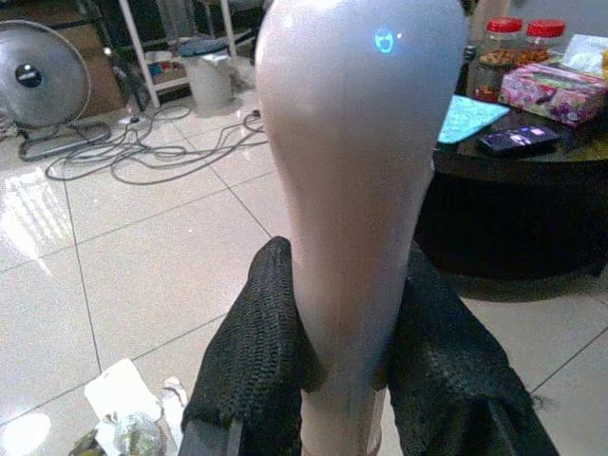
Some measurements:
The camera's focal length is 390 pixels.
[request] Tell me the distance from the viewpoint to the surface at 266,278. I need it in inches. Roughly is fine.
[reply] It's about 3in away.
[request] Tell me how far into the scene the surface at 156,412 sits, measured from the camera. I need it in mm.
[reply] The depth is 779mm.
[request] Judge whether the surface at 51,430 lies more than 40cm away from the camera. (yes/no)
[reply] Yes.
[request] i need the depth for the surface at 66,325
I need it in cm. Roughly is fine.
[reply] 99cm from the camera.
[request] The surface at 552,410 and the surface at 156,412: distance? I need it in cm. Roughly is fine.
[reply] Around 78cm.
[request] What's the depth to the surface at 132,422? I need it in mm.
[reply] Looks like 751mm.
